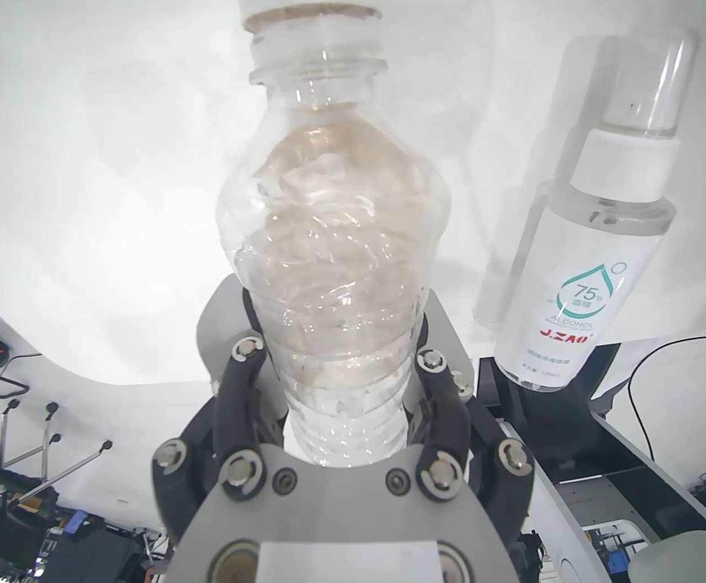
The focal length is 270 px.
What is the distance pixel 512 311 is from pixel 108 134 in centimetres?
18.6

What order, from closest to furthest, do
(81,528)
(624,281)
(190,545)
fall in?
(190,545), (624,281), (81,528)

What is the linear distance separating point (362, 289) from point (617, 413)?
2001 millimetres

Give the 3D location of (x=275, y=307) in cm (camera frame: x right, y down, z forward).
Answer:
(-2.4, 0.5, 8.1)

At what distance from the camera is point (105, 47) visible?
2.98 inches

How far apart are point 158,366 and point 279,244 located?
176 millimetres

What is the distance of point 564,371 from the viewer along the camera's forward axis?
120 millimetres

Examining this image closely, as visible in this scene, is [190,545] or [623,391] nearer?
[190,545]

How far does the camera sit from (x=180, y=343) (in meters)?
0.166

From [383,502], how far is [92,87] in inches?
6.09

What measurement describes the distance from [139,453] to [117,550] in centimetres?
339.3

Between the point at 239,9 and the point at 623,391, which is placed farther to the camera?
the point at 623,391

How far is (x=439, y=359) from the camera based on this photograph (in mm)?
94

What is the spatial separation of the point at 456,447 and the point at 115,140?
0.155 meters

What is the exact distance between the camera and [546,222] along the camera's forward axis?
0.099 meters

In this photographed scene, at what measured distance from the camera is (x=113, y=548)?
10.385 ft

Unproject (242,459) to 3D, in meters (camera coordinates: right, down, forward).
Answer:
(-0.026, 0.039, 0.060)

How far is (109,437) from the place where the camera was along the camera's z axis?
162.0 cm

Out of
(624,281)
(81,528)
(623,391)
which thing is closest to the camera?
(624,281)

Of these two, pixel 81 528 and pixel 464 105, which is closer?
pixel 464 105

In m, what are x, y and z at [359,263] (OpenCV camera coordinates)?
(0.002, -0.008, 0.071)

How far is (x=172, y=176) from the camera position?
10.3 cm

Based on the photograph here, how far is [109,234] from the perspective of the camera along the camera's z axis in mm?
118
